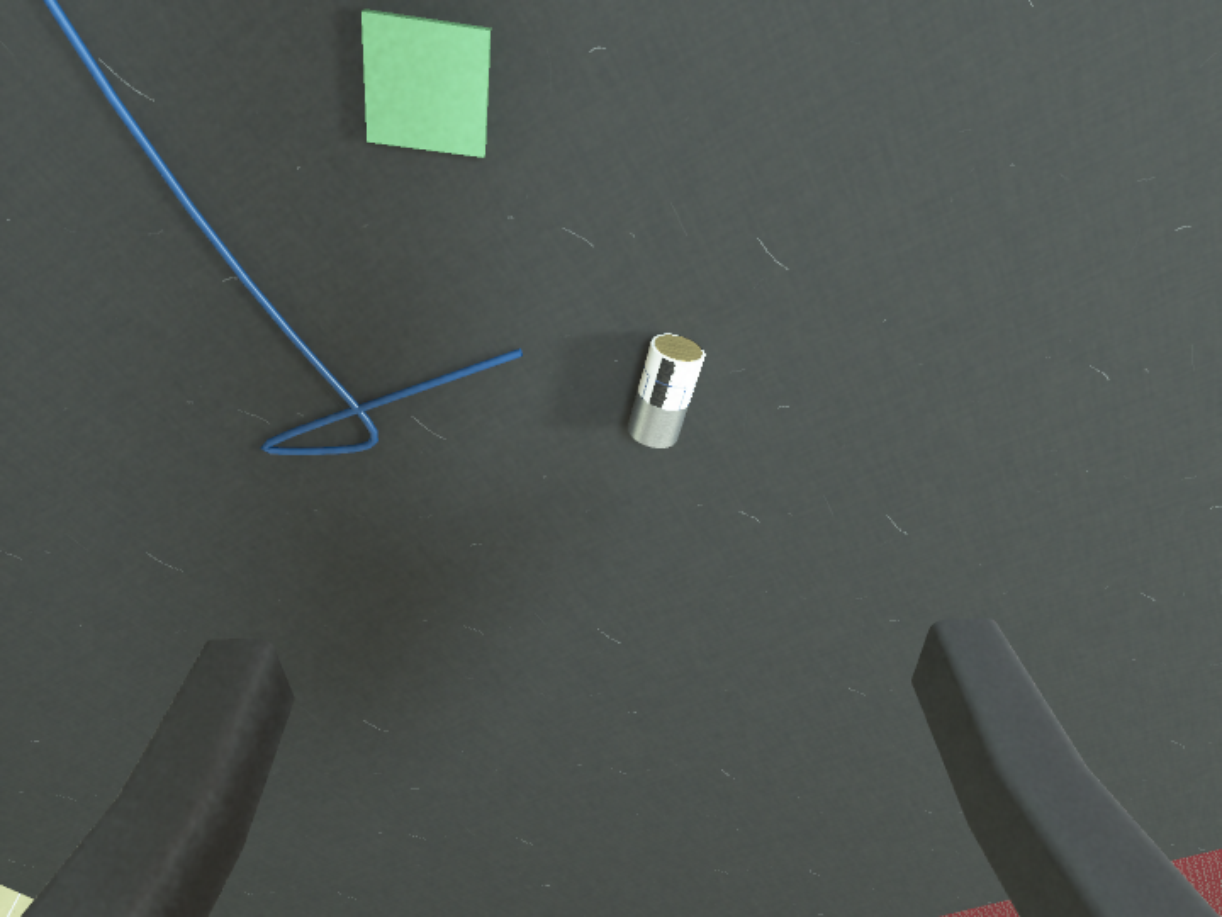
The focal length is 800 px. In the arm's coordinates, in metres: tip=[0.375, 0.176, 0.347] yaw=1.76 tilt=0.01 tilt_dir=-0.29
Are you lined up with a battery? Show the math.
Battery: pixel (666, 389)
Going straight down, the gripper lands at: (593, 133)
Gap right in the picture ≈ 0.030 m
Gap up in the picture ≈ -0.109 m
Picture right, in the arm's axes = (cos(yaw), sin(yaw)) = (cos(1.76), sin(1.76)) = (-0.188, 0.982)
Picture up, in the arm's axes = (-sin(yaw), cos(yaw)) = (-0.982, -0.188)
Move = gap right × picture right + gap up × picture up = 0.030 × (-0.188, 0.982) + (-0.109) × (-0.982, -0.188) = (0.101, 0.050) m
New position = tip + move = (0.375, 0.176) + (0.101, 0.050) = (0.476, 0.226) m
Distance to move = √(0.101² + 0.050²) = 0.113 m
Lined up (within 0.02 m)? 0.113 ≥ 0.02, so no
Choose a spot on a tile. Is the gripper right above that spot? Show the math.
Tile: pixel (425, 82)
Going straight down, the gripper lands at: (593, 133)
Gap right in the picture ≈ -0.065 m
Gap up in the picture ≈ 0.023 m
Picture right, in the arm's axes = (cos(yaw), sin(yaw)) = (cos(1.76), sin(1.76)) = (-0.188, 0.982)
Picture up, in the arm's axes = (-sin(yaw), cos(yaw)) = (-0.982, -0.188)
Move = gap right × picture right + gap up × picture up = -0.065 × (-0.188, 0.982) + 0.023 × (-0.982, -0.188) = (-0.010, -0.068) m
New position = tip + move = (0.375, 0.176) + (-0.010, -0.068) = (0.365, 0.108) m
Distance to move = √((-0.010)² + (-0.068)²) = 0.069 m
Lined up (within 0.02 m)? 0.069 ≥ 0.02, so no
